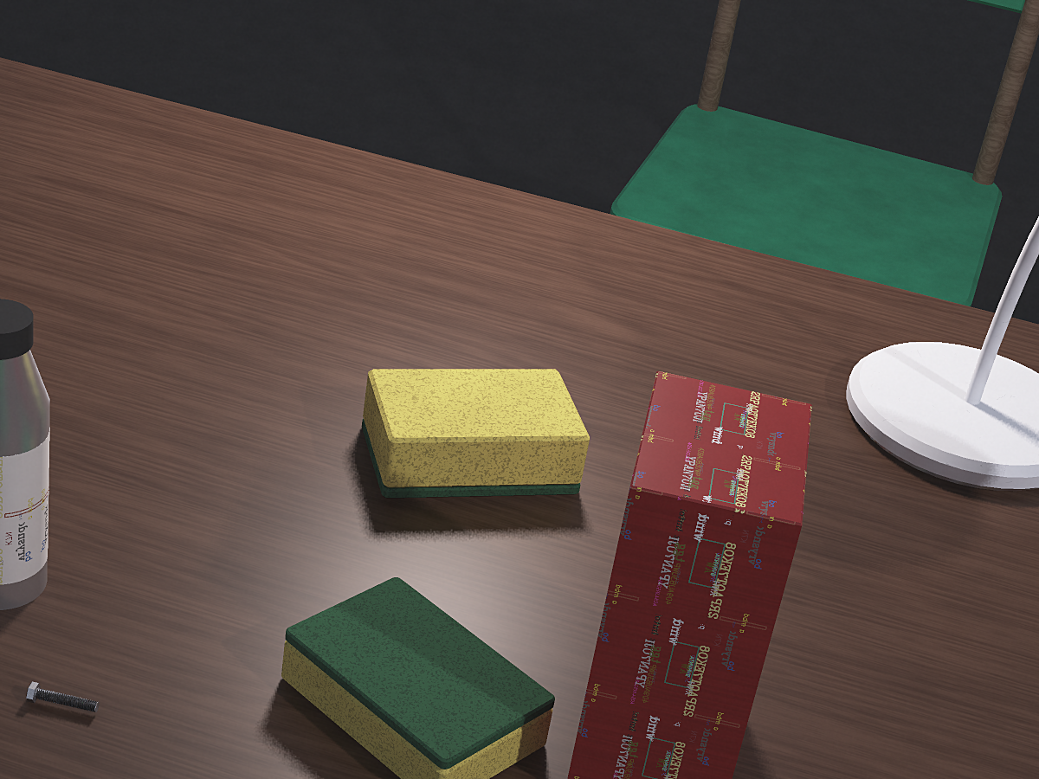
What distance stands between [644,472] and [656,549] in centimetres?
3.1

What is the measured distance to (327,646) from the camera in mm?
826

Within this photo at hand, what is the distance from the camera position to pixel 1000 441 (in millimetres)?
1086

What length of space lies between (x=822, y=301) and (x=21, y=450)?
1.986 ft

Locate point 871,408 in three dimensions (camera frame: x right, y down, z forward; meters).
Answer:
(0.208, 0.011, 1.098)

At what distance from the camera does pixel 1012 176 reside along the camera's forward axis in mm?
3687

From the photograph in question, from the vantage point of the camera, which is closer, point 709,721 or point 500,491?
point 709,721

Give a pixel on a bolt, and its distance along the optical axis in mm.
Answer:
[59,698], 807 mm

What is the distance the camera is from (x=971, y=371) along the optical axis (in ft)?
3.780

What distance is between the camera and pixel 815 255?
2192mm

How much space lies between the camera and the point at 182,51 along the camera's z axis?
3614mm

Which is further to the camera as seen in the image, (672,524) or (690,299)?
(690,299)

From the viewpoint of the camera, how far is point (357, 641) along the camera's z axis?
32.74 inches

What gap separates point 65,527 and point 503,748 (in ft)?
0.853

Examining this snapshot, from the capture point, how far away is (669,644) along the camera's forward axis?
0.759m

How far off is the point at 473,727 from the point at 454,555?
0.533 feet

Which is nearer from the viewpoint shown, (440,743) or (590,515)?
(440,743)

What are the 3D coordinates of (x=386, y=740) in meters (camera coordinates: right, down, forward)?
(-0.057, 0.151, 0.800)
